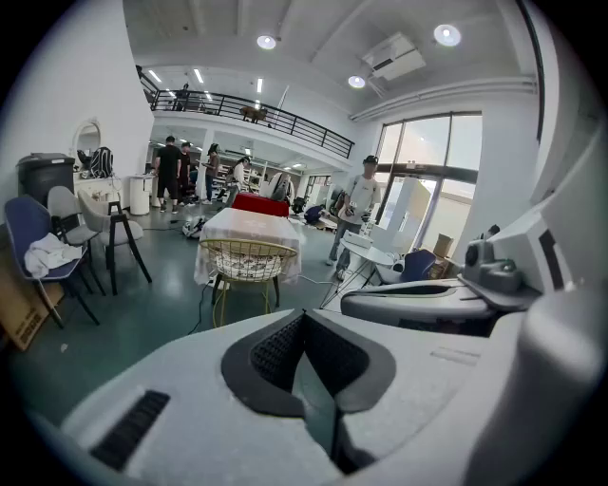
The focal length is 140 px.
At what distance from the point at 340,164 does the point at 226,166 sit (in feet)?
14.038

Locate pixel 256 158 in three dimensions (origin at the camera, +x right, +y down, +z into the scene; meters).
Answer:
(-1.908, -3.299, 5.184)

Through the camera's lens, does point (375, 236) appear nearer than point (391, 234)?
No

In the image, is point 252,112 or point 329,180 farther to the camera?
point 329,180

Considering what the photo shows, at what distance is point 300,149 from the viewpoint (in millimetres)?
4383

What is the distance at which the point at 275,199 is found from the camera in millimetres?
1916

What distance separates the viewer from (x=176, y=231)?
1.828 meters

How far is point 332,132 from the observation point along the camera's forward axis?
461.3cm

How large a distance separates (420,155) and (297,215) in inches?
176.95

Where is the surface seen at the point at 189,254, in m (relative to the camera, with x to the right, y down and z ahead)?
(-1.371, 0.183, 1.445)

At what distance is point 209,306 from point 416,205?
377.5 centimetres

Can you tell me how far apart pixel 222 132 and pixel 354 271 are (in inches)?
203.85

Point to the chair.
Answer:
(245, 262)

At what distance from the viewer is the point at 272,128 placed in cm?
400.7

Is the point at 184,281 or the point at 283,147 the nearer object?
the point at 184,281

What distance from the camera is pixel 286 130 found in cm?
424.0

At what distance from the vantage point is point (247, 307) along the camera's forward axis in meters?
1.069

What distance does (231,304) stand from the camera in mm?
1036
